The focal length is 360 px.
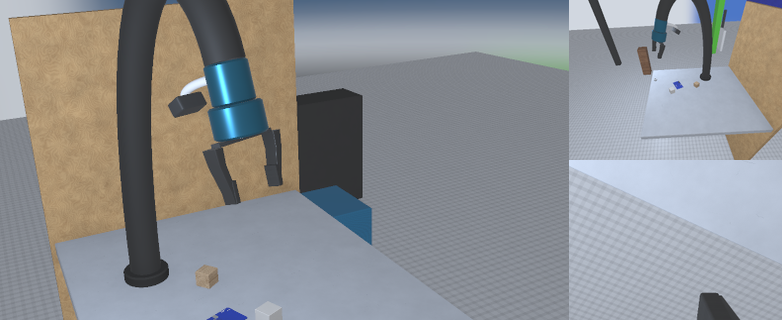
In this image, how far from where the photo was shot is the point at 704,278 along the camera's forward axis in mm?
1518

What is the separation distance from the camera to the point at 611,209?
4.136ft

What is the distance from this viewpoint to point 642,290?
153.0cm

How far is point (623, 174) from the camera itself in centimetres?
43.6
